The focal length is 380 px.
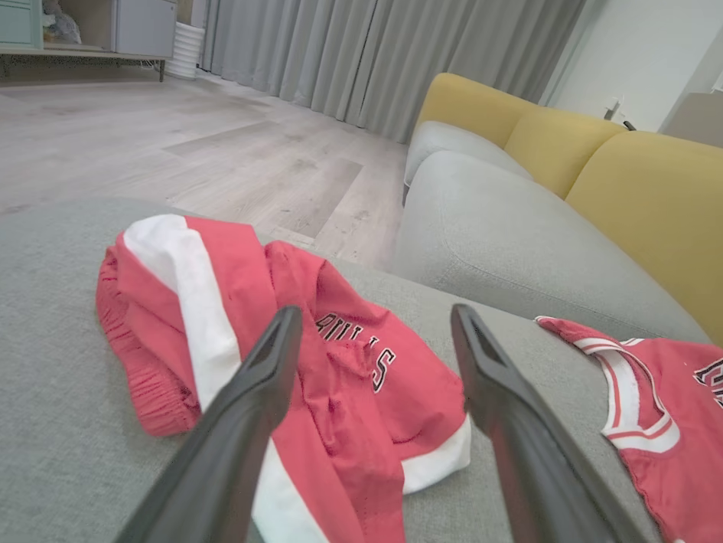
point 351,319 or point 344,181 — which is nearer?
point 351,319

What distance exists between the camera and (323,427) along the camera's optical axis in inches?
6.81

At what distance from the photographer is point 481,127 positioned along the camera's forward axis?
260.1cm

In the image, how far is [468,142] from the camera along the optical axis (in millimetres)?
1961

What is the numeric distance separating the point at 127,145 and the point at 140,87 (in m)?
1.06

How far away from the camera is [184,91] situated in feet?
8.16

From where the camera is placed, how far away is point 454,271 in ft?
1.97

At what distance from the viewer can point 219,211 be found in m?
1.20

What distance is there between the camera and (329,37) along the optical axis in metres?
3.18

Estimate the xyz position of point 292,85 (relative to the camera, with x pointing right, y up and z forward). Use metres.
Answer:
(-0.604, 1.644, 3.375)

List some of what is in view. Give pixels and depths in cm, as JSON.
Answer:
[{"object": "shorts", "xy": [358, 377], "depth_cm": 20.4}, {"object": "jersey", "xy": [711, 455], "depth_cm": 24.4}]

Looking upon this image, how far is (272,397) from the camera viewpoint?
79 mm

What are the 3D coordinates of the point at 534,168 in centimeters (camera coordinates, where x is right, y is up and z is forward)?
(86.8, 51.8, 185.9)

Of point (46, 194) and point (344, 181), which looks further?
point (344, 181)

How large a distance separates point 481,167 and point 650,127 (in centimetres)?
96.1

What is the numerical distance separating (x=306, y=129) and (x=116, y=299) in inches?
104.35

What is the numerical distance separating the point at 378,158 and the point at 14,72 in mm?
1938
